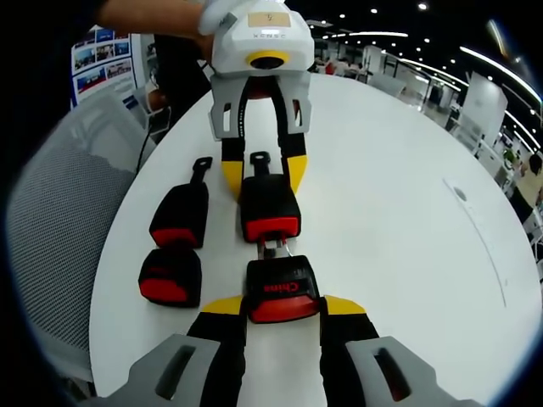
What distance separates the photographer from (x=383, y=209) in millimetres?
198

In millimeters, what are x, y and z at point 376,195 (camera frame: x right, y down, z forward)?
(131, -19, 213)

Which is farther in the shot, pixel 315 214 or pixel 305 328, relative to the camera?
pixel 315 214

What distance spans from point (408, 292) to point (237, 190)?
20.7 cm

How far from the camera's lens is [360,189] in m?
0.22

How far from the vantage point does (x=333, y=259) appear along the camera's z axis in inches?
6.16

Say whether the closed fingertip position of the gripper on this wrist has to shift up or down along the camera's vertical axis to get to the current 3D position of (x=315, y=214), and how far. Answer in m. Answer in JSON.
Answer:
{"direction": "up", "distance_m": 0.057}

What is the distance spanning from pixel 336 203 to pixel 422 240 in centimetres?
12.4

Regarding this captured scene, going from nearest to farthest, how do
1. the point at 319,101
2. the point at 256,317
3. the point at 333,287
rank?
the point at 256,317 < the point at 333,287 < the point at 319,101

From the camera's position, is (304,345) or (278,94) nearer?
(304,345)

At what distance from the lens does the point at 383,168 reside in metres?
0.26

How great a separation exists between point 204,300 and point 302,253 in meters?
0.10

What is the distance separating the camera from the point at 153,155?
0.28 meters

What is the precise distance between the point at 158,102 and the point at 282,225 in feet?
5.40

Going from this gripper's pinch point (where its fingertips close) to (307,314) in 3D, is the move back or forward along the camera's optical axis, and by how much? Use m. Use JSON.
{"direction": "back", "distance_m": 0.023}

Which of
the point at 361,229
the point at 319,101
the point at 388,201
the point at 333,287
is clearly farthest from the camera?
the point at 319,101

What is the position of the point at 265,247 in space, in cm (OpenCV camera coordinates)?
(-1.1, 3.2, 15.3)

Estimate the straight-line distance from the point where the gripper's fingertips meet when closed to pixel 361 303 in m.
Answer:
0.07

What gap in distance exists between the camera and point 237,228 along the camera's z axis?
0.18 meters

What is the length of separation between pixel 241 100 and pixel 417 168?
33.2 centimetres

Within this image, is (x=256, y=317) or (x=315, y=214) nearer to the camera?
(x=256, y=317)

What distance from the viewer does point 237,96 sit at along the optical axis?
0.13m

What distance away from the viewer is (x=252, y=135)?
12.25 inches

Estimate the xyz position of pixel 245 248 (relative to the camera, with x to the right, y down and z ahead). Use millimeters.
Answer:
(-30, 36, 164)

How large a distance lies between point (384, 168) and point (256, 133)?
237 millimetres

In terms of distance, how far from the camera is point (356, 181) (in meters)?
0.23

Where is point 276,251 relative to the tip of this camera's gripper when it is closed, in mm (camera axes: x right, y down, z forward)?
(-5, -27, 24)
